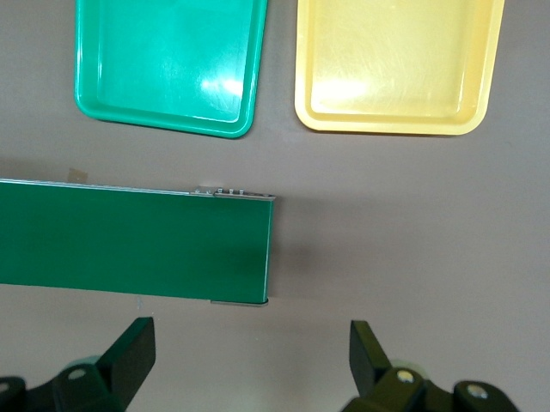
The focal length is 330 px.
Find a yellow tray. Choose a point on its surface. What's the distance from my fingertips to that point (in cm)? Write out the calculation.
Where the fingertips would meet: at (255, 328), depth ≈ 16.4 cm
Yellow tray: at (387, 126), depth ≈ 46.6 cm
Ahead = object depth - fingertip depth = 46.6 - 16.4 = 30.2 cm
Right of the fingertips ≈ 16.5 cm
Down from the fingertips ≈ -17.3 cm
Distance = sqrt(ahead^2 + right^2 + down^2) = sqrt(30.2^2 + 16.5^2 + (-17.3)^2) = 38.5 cm
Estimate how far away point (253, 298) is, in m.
0.477
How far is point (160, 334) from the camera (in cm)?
56.2
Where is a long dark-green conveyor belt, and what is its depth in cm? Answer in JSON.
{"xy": [129, 249], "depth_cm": 46.0}
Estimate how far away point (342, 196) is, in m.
0.508
